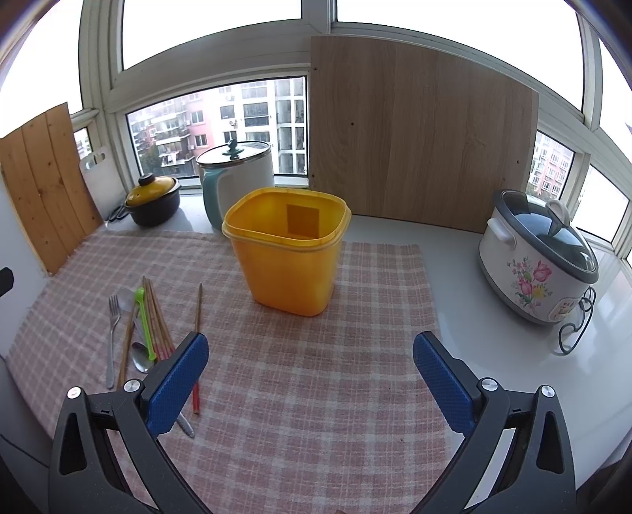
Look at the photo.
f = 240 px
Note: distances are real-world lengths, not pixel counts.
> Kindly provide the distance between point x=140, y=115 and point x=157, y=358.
771 millimeters
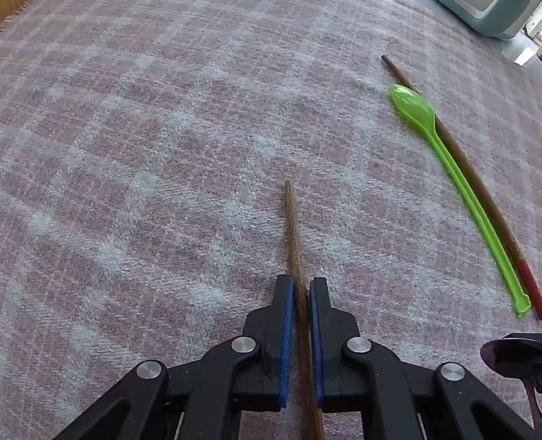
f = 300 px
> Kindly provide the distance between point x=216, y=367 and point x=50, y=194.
126 millimeters
